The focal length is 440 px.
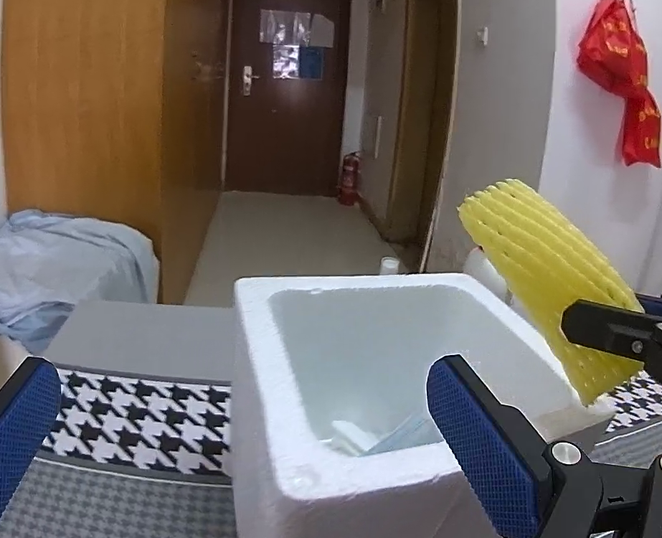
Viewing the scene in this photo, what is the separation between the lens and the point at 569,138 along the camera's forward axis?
134.3 cm

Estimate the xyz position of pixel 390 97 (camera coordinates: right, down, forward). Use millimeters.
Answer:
(462, -1205, 2992)

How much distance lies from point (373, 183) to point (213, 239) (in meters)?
1.347

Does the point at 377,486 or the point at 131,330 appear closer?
the point at 377,486

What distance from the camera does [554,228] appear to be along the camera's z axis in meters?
0.186

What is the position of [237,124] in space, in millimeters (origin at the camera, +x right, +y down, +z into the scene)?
(-789, -1257, 3634)

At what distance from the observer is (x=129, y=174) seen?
50.65 inches

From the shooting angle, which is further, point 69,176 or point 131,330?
point 69,176

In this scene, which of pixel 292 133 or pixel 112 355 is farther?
pixel 292 133

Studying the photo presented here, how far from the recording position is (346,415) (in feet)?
1.113

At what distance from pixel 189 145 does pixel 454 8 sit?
4.972ft

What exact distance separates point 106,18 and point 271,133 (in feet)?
8.827

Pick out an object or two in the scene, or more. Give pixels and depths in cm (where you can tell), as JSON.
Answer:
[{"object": "box", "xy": [347, 533], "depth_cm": 15.2}, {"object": "sleeve", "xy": [551, 275], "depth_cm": 17.9}, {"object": "light blue face mask", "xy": [404, 432]}]

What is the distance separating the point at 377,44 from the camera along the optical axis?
10.589ft

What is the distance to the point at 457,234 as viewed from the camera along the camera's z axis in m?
2.046

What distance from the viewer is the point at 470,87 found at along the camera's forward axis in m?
1.852

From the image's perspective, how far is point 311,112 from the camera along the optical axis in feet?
12.133

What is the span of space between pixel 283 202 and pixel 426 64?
171.7 cm
